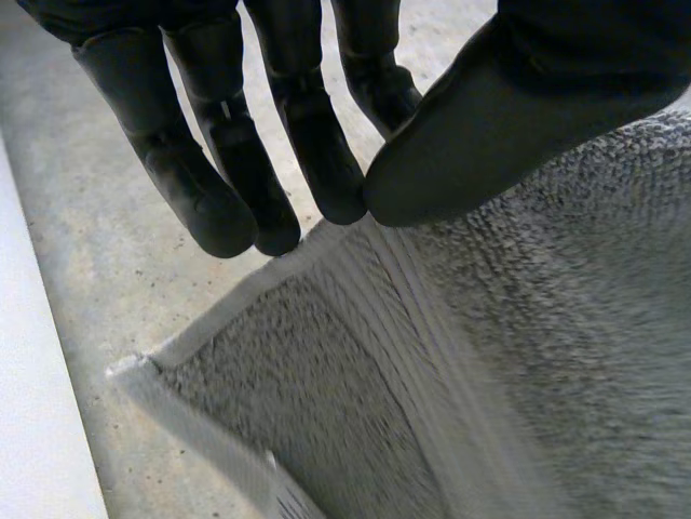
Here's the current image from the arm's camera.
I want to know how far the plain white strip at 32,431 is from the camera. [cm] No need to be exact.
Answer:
Maybe 50cm.
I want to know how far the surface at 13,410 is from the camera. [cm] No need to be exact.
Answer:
Maybe 49cm.
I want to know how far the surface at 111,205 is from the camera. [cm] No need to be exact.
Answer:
Maybe 74cm.
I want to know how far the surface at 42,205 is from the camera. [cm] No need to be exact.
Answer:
Maybe 76cm.
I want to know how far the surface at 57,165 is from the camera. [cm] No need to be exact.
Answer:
Maybe 79cm.
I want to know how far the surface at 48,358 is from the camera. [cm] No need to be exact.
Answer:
Maybe 60cm.
